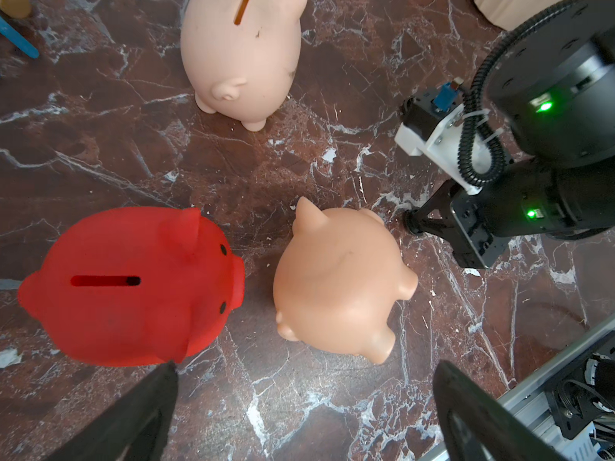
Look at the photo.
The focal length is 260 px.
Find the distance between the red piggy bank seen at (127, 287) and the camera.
Approx. 13.6 cm.

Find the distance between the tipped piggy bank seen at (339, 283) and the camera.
Approx. 18.1 cm.

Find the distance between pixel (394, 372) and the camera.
Approx. 29.4 cm.

